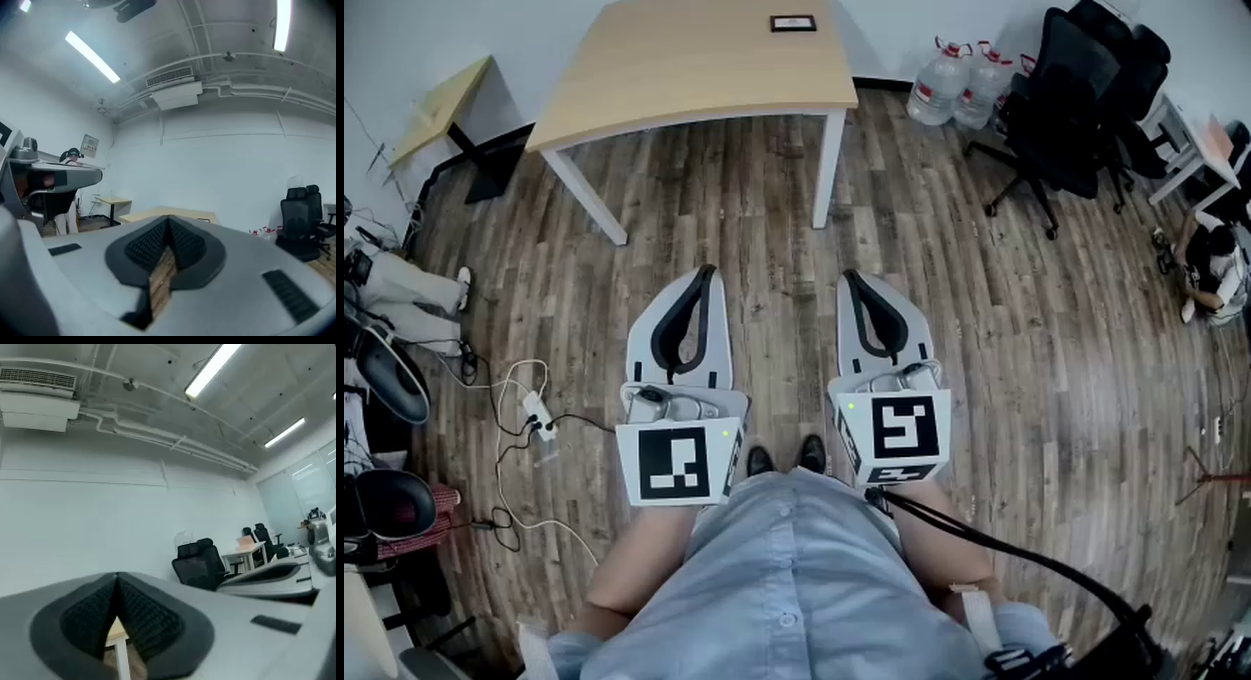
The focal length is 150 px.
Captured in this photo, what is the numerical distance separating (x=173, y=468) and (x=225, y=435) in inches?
72.88

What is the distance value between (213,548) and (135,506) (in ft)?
4.10

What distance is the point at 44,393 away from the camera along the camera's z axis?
0.90 metres

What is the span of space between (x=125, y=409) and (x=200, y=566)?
2257 millimetres

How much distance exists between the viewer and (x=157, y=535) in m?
2.05

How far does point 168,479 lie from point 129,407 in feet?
4.13

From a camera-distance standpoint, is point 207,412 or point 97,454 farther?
point 207,412

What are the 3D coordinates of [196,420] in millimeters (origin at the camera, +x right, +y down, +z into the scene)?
(662, -1818, 2903)

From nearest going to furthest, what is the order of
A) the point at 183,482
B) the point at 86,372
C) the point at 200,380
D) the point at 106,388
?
the point at 86,372 → the point at 200,380 → the point at 106,388 → the point at 183,482

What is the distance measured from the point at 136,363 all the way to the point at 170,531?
232.6 cm

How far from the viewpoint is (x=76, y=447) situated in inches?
63.67

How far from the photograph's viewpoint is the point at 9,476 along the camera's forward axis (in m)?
0.99

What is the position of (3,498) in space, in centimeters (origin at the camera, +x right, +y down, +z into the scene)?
(-156.4, -10.4, 91.5)

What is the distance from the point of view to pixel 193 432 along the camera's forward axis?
3022 mm

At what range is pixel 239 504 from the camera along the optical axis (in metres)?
4.01

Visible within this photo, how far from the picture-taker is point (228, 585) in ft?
0.57

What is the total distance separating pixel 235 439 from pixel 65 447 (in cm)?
390.7

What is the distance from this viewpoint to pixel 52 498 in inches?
50.30

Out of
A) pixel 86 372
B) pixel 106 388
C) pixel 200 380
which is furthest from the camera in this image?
pixel 106 388

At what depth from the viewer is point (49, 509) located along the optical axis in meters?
1.23

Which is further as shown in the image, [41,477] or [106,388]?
[106,388]

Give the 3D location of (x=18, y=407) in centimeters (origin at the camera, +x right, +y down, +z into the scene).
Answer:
(-139.1, -107.3, 81.9)

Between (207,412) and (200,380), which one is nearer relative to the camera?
(200,380)
